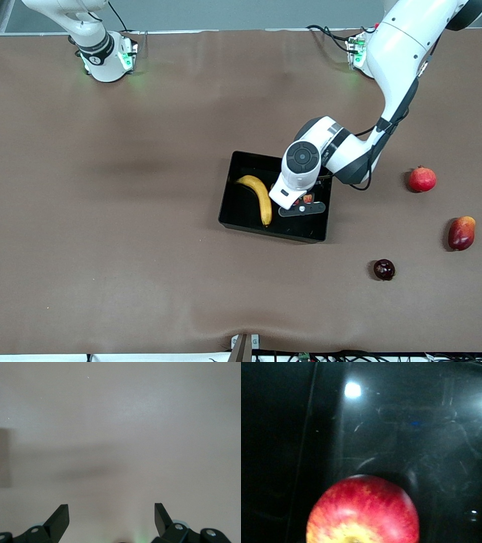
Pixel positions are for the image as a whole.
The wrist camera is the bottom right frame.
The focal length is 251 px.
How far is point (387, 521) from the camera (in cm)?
14.4
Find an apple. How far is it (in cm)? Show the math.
Pixel: (362, 532)
Endpoints: (306, 532), (418, 532)
Span in the image = 418 − 306 = 112 px
Real span ≈ 7.0 cm
Distance from the camera = focal length × real span / span in the image = 251 × 7.0 / 112 = 15.7 cm
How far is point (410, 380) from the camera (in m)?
0.18
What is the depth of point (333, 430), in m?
0.20
